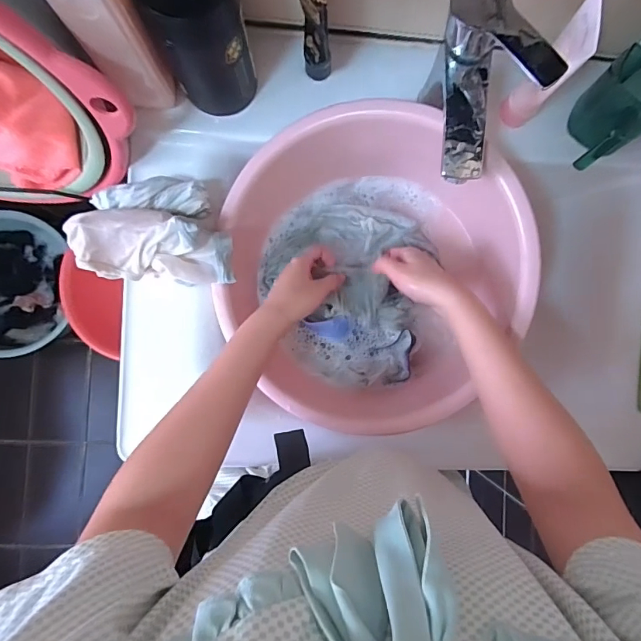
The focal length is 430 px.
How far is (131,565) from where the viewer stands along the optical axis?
268mm

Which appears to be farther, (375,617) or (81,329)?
(81,329)

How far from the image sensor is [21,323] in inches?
53.57

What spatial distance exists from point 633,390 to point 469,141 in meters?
0.375

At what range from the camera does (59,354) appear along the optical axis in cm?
137.6

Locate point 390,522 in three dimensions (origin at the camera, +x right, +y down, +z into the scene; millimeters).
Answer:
(41, 116, 237)

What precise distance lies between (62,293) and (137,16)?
0.773 m

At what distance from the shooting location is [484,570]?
22.9cm

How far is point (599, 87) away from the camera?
19.01 inches

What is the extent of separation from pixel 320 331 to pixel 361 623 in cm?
38.1

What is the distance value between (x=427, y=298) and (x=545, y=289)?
10.80 inches

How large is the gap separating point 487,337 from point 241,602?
0.293 m

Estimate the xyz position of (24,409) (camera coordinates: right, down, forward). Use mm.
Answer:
(-911, 285, 1424)

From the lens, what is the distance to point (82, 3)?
36.3 cm

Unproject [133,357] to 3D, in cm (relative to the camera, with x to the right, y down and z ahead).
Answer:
(-20.9, 4.4, 51.0)

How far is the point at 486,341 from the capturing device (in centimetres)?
38.7

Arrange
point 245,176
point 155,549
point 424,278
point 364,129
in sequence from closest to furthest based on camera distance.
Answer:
1. point 155,549
2. point 424,278
3. point 245,176
4. point 364,129

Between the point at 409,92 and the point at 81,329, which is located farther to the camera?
the point at 81,329

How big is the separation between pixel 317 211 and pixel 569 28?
1.050 feet

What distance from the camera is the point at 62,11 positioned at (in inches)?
14.65

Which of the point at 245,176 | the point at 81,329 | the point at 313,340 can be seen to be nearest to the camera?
the point at 245,176

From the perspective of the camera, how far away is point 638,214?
20.57 inches

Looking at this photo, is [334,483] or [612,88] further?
[612,88]
